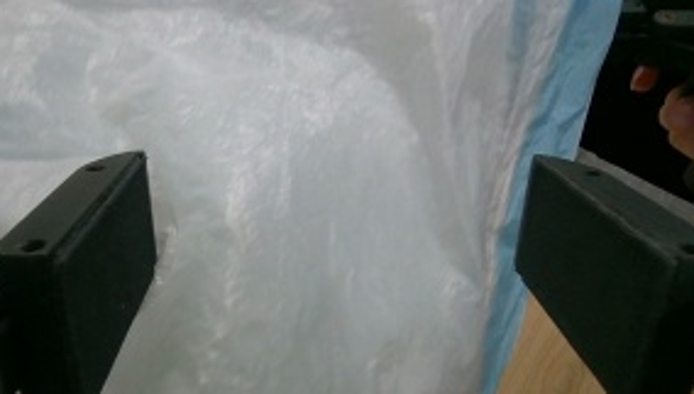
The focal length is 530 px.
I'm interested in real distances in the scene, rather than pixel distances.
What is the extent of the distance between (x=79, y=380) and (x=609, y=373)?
0.259ft

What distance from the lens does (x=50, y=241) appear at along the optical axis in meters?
0.07

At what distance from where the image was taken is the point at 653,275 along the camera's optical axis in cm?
7.6

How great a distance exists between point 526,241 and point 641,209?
0.03 m

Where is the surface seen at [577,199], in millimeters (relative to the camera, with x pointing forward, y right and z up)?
(93, 39, 0)

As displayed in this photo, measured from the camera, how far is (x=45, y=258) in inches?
2.62

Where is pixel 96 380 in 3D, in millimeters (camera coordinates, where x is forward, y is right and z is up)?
(76, -37, -27)

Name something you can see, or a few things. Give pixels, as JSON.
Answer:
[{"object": "white film", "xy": [316, 277]}]

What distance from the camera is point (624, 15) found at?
0.22 metres

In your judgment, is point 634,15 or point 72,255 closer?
point 72,255

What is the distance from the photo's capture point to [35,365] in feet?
0.23

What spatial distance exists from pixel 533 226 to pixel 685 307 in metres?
0.04

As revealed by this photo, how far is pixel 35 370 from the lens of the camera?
70mm

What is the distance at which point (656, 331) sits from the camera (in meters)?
0.08

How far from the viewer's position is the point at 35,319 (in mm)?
68

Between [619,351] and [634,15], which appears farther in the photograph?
[634,15]

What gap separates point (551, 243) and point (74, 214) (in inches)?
3.25
